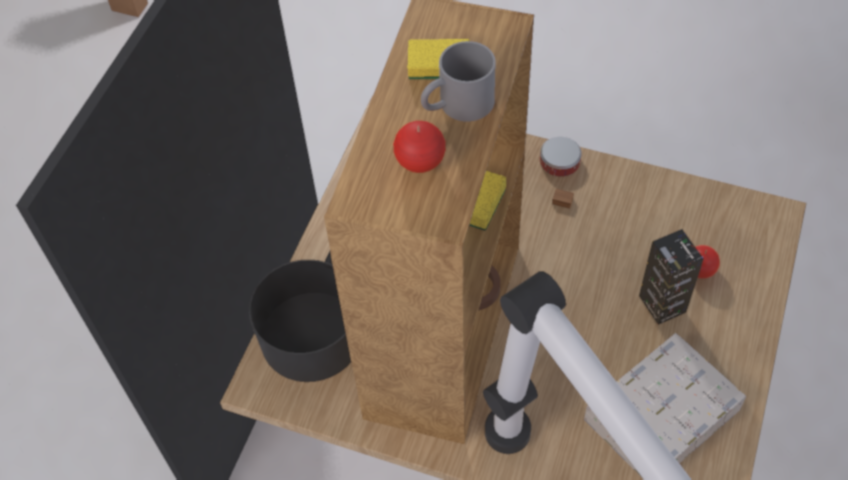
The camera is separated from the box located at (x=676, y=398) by 1.94 metres.
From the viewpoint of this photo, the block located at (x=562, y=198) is 2.24 metres away.
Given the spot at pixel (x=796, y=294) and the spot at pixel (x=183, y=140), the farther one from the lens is the spot at pixel (x=796, y=294).
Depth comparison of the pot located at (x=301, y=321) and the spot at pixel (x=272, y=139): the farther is the spot at pixel (x=272, y=139).
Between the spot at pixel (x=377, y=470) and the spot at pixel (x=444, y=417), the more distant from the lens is the spot at pixel (x=377, y=470).
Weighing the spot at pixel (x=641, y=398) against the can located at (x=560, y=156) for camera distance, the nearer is the spot at pixel (x=641, y=398).
